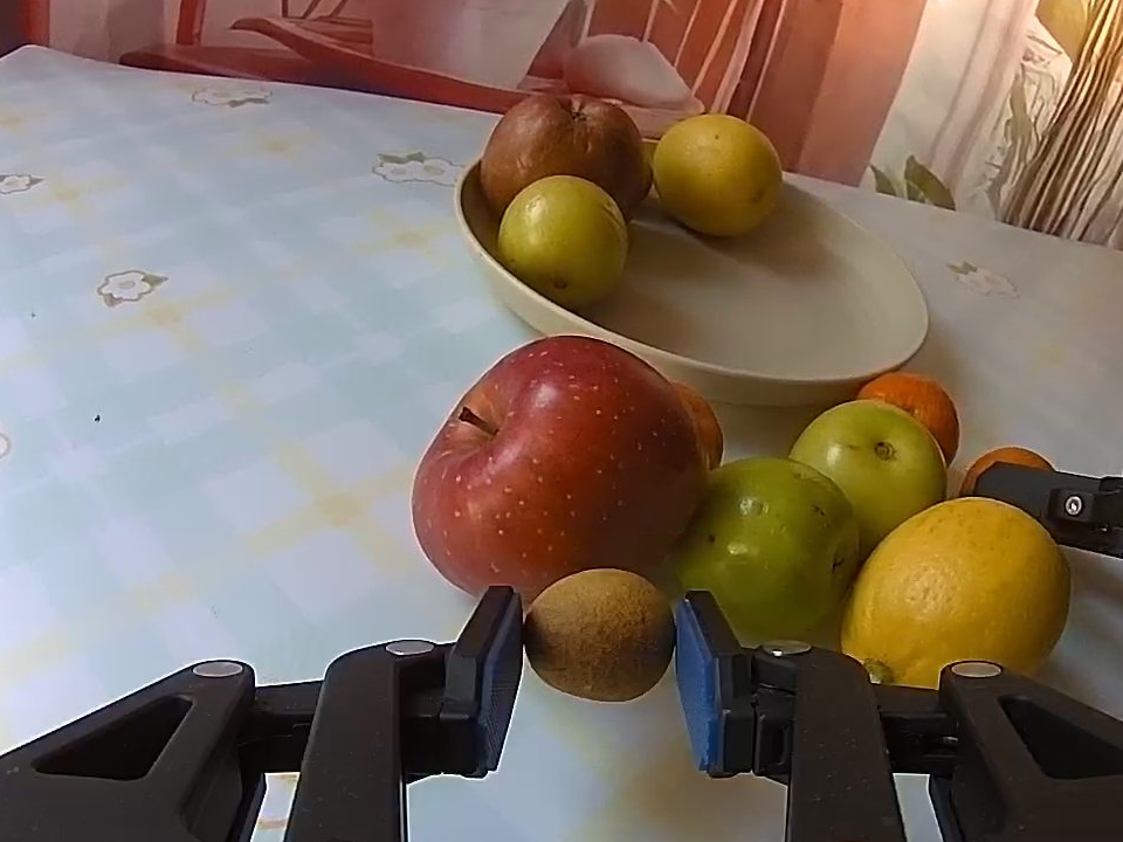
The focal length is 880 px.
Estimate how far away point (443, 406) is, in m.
0.269
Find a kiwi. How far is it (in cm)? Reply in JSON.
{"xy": [600, 635], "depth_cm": 14.3}
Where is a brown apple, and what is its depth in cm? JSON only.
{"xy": [562, 152], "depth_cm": 32.4}
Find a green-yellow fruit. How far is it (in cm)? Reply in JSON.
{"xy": [562, 240], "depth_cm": 29.6}
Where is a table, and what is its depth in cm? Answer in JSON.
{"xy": [85, 371], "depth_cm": 24.2}
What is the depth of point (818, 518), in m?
0.205
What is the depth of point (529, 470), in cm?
18.0
